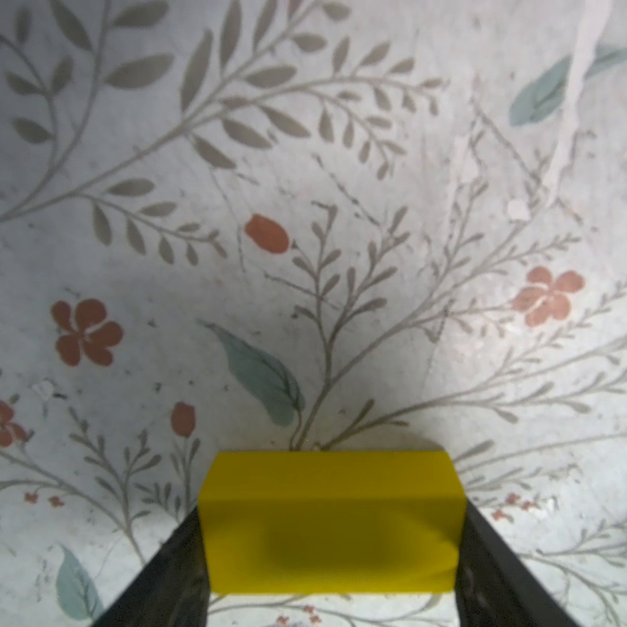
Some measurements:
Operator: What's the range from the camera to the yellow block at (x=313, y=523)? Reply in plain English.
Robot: Seen from the camera, the yellow block at (x=313, y=523) lies at a depth of 80 millimeters.
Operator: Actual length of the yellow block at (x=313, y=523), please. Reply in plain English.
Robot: Measured end to end, the yellow block at (x=313, y=523) is approximately 60 millimeters.
